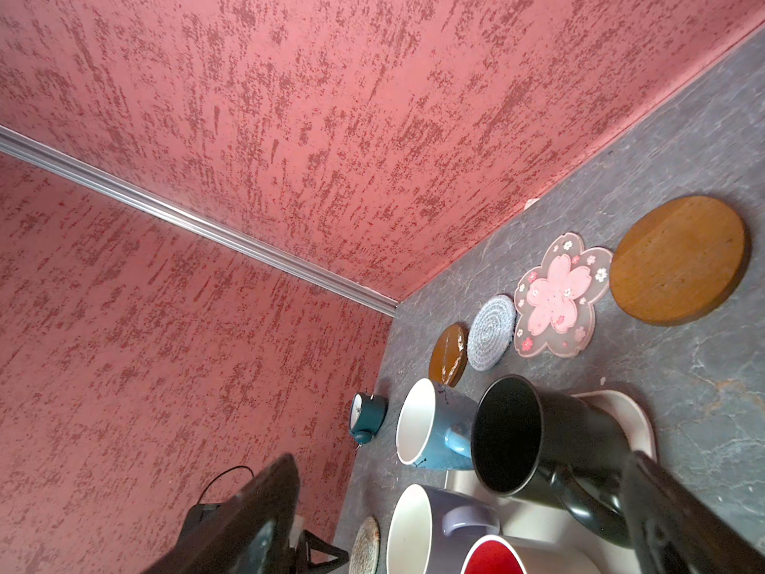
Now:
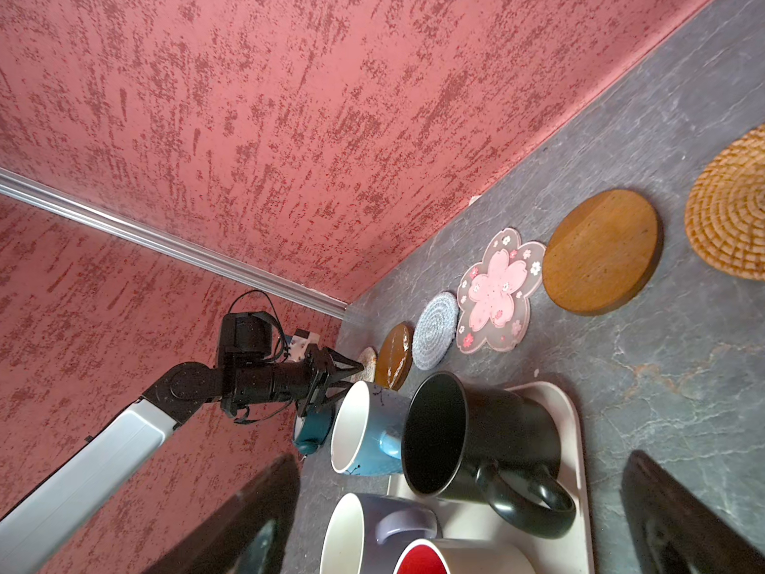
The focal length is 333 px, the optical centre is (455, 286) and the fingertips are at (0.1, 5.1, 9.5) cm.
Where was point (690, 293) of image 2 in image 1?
out of view
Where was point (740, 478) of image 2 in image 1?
out of view
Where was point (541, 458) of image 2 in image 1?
[608, 466]
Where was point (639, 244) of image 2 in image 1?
[722, 254]
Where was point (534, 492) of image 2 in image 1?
[606, 500]
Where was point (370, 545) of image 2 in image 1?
[438, 536]
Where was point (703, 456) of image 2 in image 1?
out of view
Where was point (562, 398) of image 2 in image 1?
[634, 408]
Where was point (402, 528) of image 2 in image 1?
[468, 522]
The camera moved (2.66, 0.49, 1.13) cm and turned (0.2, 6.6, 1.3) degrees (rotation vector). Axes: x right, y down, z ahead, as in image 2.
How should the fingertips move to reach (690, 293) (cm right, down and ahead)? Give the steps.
Match in image 1: out of view, so can't triangulate
Estimated depth ~ 22.8 cm
Right of the camera = (x - centre x) * depth / focal length = (690 - 455) * 22.8 / 333 = 16.1 cm
Down from the camera = (y - centre y) * depth / focal length = (293 - 286) * 22.8 / 333 = 0.5 cm
Offset = (right, down, depth) - fingertips = (16.1, 0.5, 22.8) - (0.1, 5.1, 9.5) = (16.0, -4.6, 13.3) cm
Between the fingers? no
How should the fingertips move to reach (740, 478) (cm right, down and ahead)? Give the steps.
Match in image 1: out of view, so can't triangulate
Estimated depth ~ 17.6 cm
Right of the camera ~ 15.1 cm
Down from the camera ~ 9.5 cm
Offset = (right, down, depth) - fingertips = (15.1, 9.5, 17.6) - (0.1, 5.1, 9.5) = (15.0, 4.4, 8.1) cm
Between the fingers? no
